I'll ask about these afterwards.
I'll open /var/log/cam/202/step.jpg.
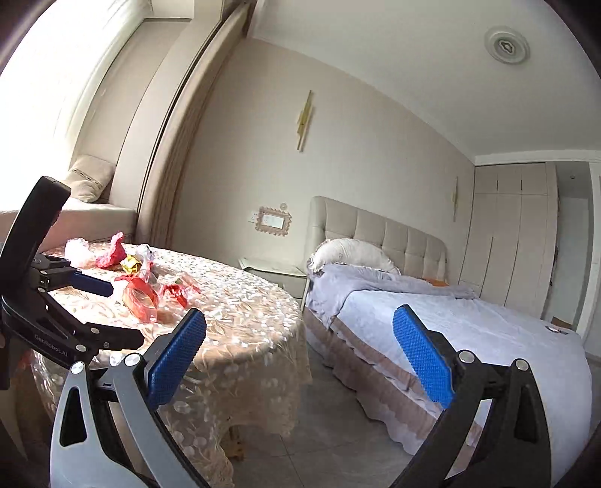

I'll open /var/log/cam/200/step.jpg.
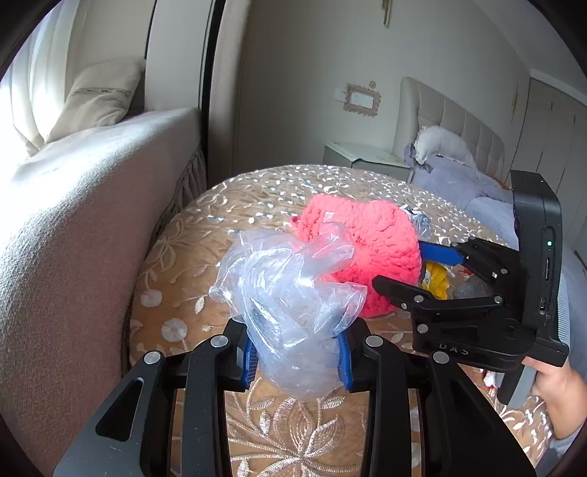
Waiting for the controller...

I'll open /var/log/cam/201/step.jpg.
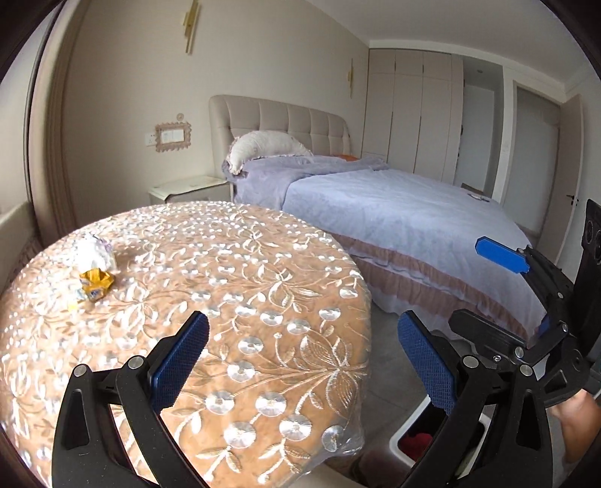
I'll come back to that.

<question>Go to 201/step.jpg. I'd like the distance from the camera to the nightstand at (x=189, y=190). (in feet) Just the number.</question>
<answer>3.9</answer>
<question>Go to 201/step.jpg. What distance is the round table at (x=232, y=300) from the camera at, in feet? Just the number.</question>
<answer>0.9</answer>
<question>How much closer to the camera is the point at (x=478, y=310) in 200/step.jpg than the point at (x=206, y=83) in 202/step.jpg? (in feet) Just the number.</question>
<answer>3.6</answer>
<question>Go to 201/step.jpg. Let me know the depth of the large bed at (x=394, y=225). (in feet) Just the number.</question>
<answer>2.9</answer>
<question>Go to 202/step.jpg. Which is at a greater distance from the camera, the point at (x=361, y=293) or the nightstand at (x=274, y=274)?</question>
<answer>nightstand at (x=274, y=274)</answer>
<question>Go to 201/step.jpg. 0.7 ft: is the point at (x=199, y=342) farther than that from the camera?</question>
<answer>No</answer>
